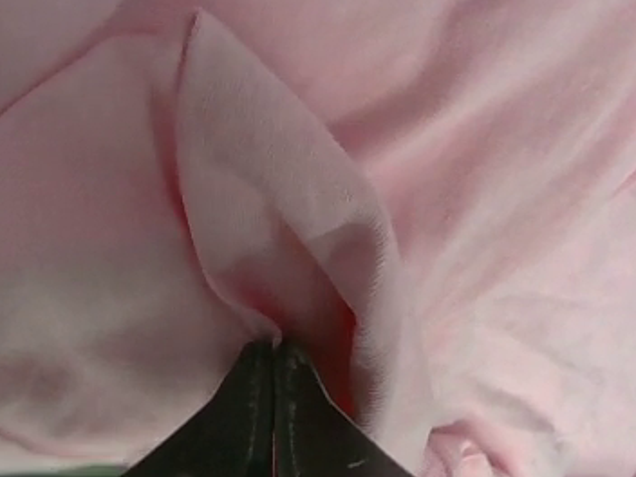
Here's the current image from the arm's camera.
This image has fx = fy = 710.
Of the two, the surface at (x=465, y=233) and the surface at (x=559, y=6), the farther is the surface at (x=465, y=233).
Along the camera's viewing axis, the surface at (x=275, y=210) is 0.129m out.
The z-distance from the camera to the surface at (x=250, y=58) is 0.117m.
The actual distance between the surface at (x=275, y=210) and the surface at (x=494, y=109) is close to 0.055m.
The camera is separated from the surface at (x=289, y=56) by 0.123m.
In this image, the depth of the surface at (x=353, y=333) is roughly 0.141m.
